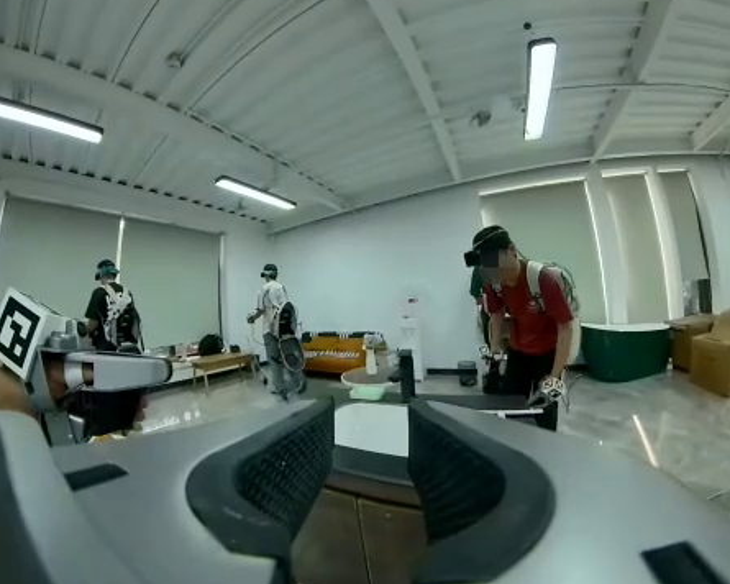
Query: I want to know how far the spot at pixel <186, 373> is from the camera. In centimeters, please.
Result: It's 317.9 cm away.
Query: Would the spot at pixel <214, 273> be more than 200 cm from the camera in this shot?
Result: Yes.
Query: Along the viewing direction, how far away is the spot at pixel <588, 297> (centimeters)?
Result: I'd estimate 257.5 cm.
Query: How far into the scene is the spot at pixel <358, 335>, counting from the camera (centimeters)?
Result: That's 394.1 cm.
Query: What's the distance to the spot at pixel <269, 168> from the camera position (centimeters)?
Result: Estimated at 260.4 cm.
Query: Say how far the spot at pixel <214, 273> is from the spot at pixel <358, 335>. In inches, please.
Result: roughly 108.6 in
